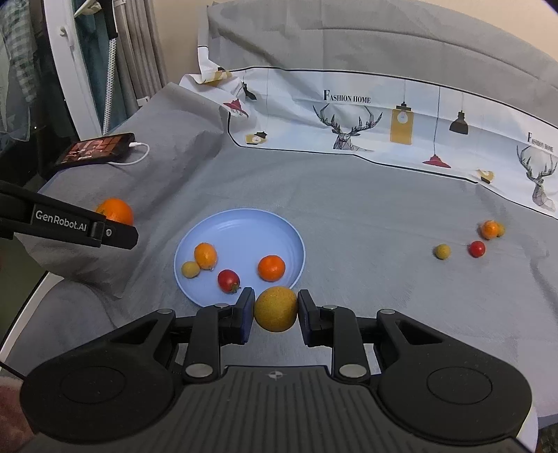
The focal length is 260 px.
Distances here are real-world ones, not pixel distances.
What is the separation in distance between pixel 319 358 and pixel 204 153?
1.527 ft

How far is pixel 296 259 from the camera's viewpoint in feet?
1.229

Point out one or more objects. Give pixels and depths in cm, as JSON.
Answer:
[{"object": "yellow fruit", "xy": [275, 308], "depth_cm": 12.5}, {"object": "orange kumquat", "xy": [205, 255], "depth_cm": 36.9}, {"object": "grey cloth", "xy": [348, 209], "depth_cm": 46.4}, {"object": "red tomato", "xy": [229, 281], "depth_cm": 34.3}]

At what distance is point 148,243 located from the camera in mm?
420

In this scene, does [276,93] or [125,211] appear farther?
[276,93]

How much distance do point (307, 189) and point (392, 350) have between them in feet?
1.506

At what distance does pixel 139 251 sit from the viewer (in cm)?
40.1

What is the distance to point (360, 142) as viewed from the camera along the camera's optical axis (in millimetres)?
624

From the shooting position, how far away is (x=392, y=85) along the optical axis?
535 millimetres

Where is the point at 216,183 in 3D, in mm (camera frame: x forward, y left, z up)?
(536, 128, 106)

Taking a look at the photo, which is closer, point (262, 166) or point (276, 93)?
point (262, 166)

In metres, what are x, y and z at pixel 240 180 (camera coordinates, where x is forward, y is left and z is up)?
(0.538, 0.077, 0.112)

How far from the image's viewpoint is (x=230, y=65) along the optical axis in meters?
0.619

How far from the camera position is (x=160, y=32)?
762 millimetres

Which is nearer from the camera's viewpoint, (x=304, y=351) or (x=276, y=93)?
(x=304, y=351)

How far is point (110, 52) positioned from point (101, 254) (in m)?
0.667

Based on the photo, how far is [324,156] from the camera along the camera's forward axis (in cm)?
58.4

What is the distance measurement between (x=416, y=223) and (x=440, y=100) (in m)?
0.367
